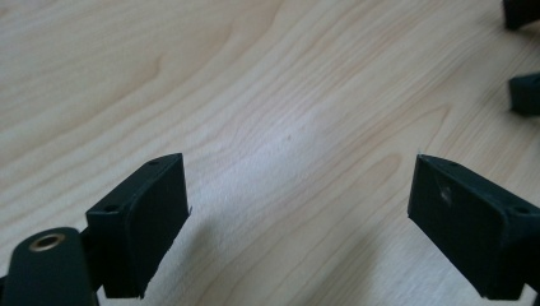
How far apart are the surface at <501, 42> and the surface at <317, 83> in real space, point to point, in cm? 14.0cm.
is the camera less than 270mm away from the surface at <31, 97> Yes.
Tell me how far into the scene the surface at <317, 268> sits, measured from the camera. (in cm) 10.6cm.
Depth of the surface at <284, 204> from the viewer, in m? 0.118m.
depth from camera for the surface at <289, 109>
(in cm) 14.5cm.
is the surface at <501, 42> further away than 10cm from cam Yes.
